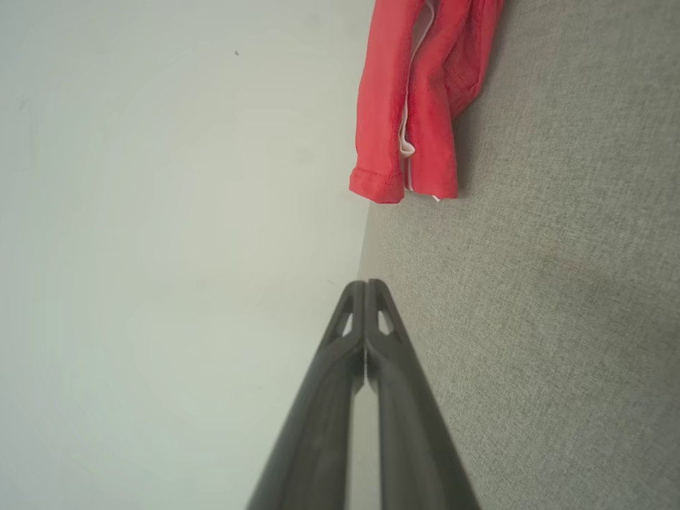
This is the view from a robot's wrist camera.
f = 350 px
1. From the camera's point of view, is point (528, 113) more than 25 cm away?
Nope
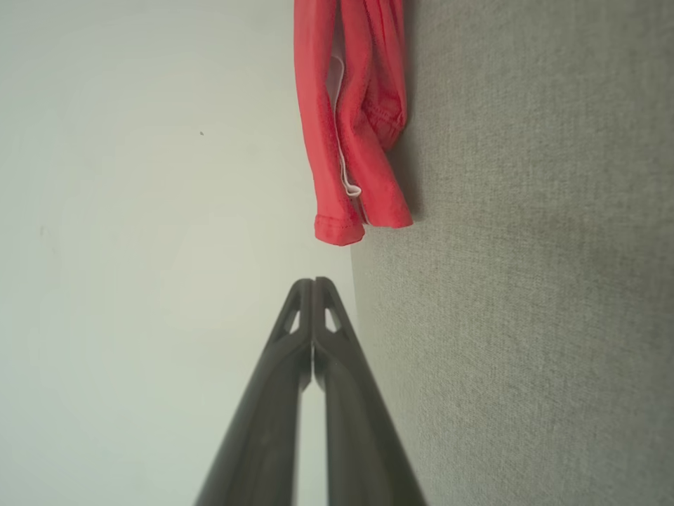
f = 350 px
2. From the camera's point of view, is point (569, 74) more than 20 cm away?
Nope
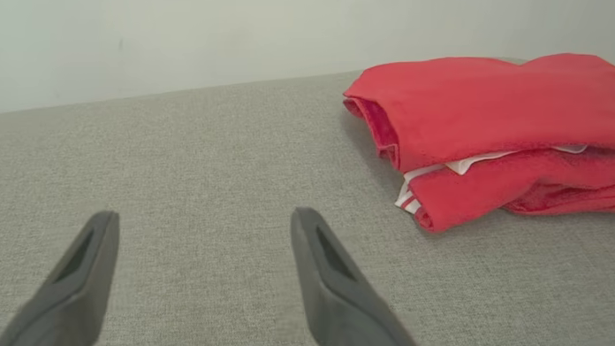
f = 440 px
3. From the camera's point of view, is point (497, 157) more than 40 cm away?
Nope
